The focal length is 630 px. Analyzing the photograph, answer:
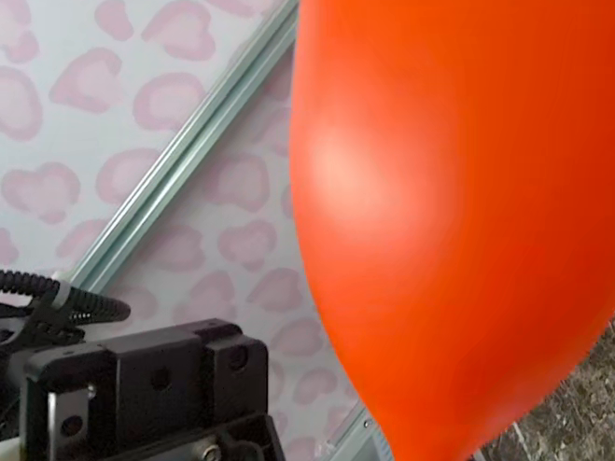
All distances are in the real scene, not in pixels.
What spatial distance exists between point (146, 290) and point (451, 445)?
2.334ft

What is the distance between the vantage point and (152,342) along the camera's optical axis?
0.791 ft

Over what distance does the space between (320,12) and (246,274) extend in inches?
28.39

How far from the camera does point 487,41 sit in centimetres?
8.7

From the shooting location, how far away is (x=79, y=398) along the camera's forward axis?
228 millimetres

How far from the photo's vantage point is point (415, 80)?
9.4 cm

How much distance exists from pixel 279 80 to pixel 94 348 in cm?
52.2

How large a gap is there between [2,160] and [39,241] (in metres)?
0.088

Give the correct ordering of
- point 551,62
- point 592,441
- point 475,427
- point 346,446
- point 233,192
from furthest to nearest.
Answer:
point 346,446, point 233,192, point 592,441, point 475,427, point 551,62

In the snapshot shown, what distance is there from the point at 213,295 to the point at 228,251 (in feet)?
0.184

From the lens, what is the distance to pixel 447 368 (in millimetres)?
111

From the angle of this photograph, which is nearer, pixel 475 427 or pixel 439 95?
pixel 439 95

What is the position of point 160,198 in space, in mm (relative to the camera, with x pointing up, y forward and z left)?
(35, 732, 140)

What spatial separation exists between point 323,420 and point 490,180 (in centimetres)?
88.0

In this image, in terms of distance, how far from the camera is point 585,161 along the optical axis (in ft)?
0.300

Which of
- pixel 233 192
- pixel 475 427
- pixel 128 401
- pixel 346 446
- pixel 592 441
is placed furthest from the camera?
pixel 346 446

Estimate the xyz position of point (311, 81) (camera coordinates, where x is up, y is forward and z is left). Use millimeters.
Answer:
(24, 112, -1)

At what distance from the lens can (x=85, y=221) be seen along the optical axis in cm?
76.7

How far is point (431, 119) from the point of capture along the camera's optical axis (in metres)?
0.094

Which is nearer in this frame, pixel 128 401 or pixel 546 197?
pixel 546 197

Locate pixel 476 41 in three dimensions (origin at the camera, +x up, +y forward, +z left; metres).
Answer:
(0.026, 0.088, -0.024)

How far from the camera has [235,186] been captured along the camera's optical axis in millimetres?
767

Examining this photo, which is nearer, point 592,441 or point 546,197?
point 546,197
